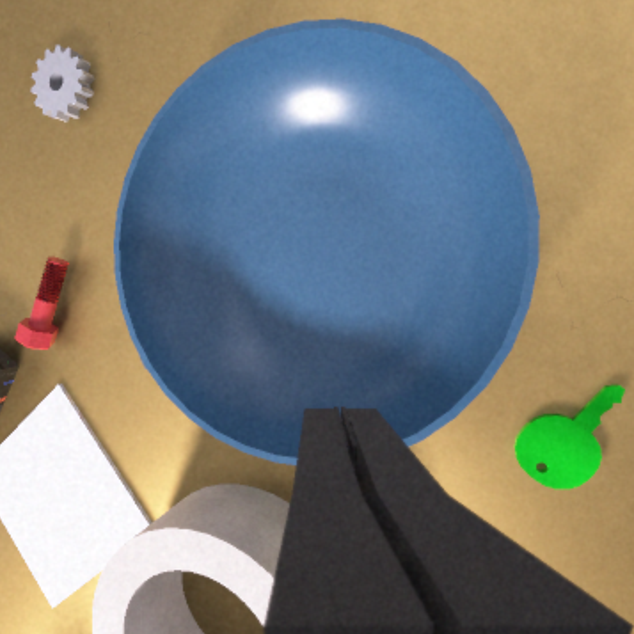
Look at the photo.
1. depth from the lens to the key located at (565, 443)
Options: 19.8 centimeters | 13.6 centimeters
19.8 centimeters
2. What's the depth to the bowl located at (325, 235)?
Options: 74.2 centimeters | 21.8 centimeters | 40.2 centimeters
21.8 centimeters
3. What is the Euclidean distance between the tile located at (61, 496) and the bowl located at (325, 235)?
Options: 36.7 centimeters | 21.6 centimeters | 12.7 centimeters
21.6 centimeters
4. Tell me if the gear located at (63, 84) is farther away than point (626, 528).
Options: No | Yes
Yes
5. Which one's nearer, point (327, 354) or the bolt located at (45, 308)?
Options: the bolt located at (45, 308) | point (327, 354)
point (327, 354)
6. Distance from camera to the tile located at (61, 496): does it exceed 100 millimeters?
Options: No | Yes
Yes
